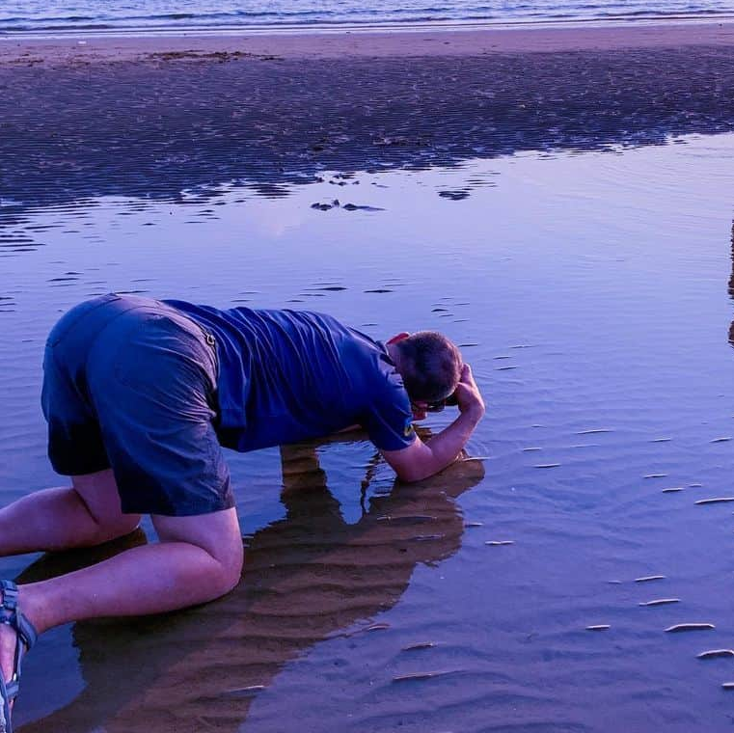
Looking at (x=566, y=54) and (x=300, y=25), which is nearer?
(x=566, y=54)

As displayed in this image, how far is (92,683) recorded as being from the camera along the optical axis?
2974 millimetres

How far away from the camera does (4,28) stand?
29552 millimetres

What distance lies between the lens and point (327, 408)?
364cm

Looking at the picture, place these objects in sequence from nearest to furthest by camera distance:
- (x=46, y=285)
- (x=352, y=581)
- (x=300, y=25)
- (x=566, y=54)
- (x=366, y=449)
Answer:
(x=352, y=581)
(x=366, y=449)
(x=46, y=285)
(x=566, y=54)
(x=300, y=25)

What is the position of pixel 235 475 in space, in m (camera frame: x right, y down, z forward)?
(-0.49, 0.41, 4.20)

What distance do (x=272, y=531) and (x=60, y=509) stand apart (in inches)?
27.7

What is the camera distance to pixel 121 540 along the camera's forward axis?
376 cm

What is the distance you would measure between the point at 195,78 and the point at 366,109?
370cm

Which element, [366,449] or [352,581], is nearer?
[352,581]

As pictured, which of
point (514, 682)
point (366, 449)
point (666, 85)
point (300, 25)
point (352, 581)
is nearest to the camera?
point (514, 682)

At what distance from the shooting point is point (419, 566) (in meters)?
3.57

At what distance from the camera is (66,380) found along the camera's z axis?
10.9 ft

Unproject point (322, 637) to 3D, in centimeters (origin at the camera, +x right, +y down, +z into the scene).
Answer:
(-12, 76, 319)

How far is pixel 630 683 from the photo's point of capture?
2931 millimetres

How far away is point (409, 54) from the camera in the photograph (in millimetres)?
19230

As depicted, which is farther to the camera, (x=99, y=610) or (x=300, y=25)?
(x=300, y=25)

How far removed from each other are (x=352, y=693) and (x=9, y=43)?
76.1ft

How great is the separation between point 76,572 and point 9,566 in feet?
2.01

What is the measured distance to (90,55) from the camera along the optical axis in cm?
1958

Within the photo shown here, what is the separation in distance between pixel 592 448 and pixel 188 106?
9.63 m

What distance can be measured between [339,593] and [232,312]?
37.9 inches

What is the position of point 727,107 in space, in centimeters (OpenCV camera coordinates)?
(426, -306, 1339)
